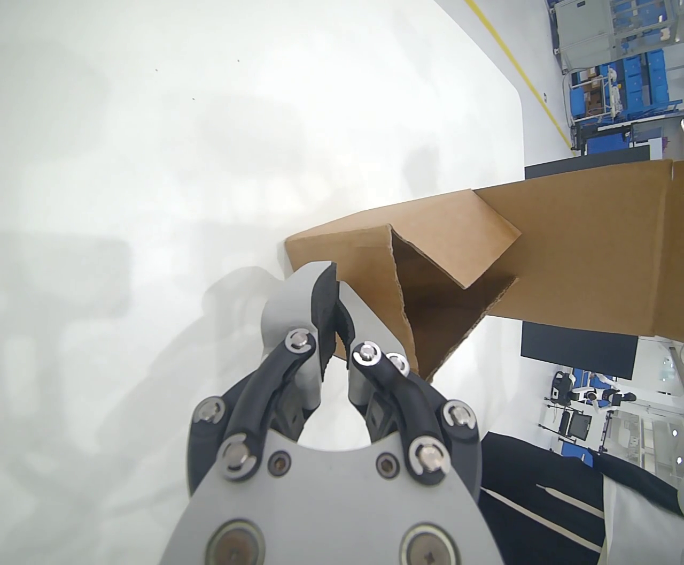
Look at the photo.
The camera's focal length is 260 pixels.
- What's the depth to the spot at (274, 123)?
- That's 15.2 cm.
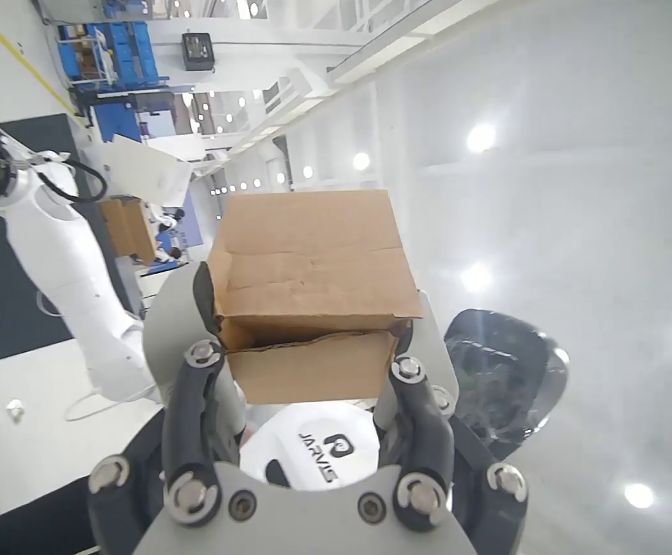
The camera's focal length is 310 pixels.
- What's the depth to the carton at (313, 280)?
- That's 11.4 cm.
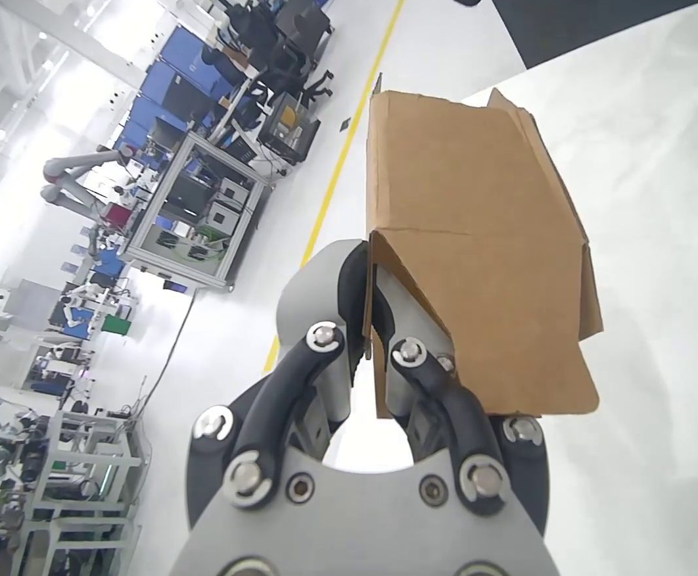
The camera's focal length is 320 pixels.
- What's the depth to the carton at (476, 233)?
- That's 10.7 cm.
